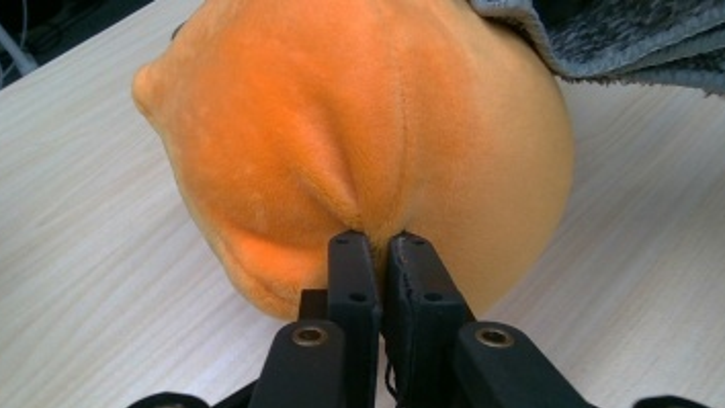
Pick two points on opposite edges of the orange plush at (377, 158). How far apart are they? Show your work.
Real size ~ 11.4 cm
Endpoints: (171, 158), (572, 158)
Apparent size = 572 - 171 = 401 px
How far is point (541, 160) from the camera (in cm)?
12.7
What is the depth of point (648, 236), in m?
0.181
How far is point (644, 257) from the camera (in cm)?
17.6
